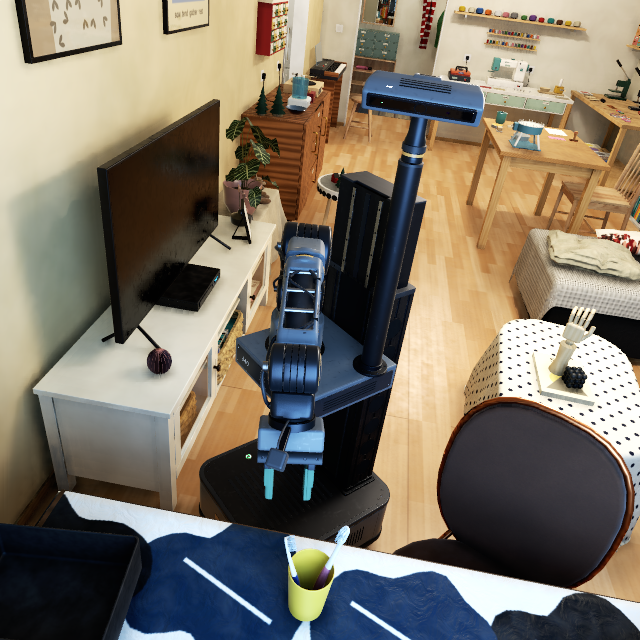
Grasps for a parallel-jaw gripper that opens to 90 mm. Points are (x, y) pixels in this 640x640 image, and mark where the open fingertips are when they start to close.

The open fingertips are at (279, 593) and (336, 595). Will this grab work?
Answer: Yes

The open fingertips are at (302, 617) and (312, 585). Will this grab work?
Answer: Yes

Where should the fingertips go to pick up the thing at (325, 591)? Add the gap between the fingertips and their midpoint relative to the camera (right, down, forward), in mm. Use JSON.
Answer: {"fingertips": [[280, 586], [334, 604]], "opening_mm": 89, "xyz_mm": [-20, 431, 861]}

